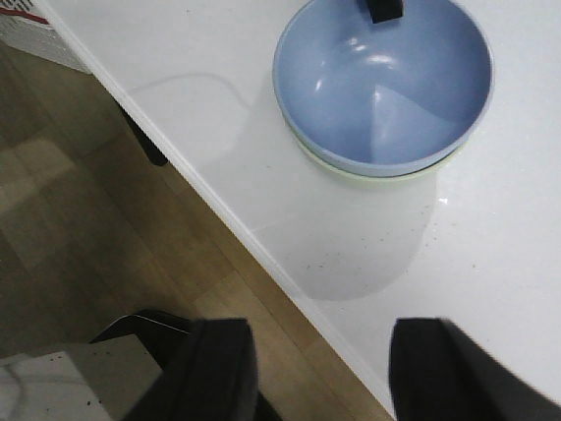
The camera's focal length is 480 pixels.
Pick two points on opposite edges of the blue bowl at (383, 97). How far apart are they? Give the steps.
Actual span ≈ 13.5 cm
Opposite edges: (275, 88), (490, 88)
Span in the image = 490 - 275 = 215 px
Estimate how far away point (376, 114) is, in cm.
36.8
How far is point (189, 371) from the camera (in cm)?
9.1
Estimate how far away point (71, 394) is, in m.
0.653
